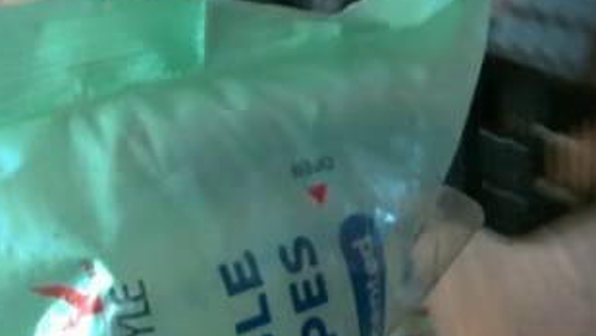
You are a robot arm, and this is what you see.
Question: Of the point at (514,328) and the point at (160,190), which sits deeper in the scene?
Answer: The point at (514,328) is more distant.

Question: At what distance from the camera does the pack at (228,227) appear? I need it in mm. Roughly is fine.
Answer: Roughly 67 mm from the viewpoint.

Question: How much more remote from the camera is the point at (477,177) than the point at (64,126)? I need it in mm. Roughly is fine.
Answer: The point at (477,177) is farther by 190 mm.

